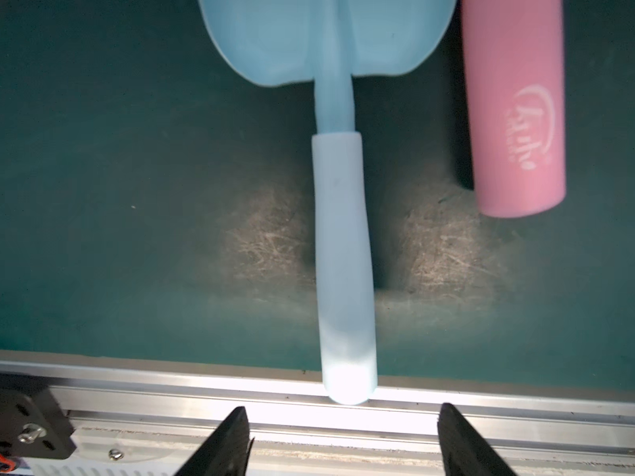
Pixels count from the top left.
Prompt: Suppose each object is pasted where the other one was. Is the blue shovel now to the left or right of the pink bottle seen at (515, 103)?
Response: Right

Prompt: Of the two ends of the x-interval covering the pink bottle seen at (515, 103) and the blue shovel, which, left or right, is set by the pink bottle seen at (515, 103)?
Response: Right

